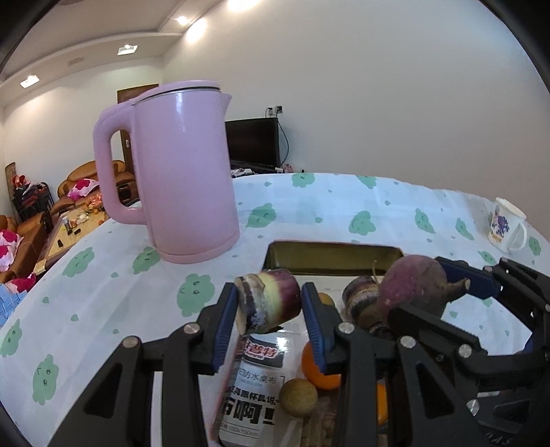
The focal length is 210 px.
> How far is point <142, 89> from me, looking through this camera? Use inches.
108.3 in, roughly.
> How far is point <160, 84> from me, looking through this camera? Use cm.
295.2 cm, roughly.
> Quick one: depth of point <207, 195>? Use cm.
24.9 cm, roughly.
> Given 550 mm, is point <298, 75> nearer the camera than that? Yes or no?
No
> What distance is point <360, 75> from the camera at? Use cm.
I'd say 102.2 cm.
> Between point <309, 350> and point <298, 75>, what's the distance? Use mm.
1837 mm or so.
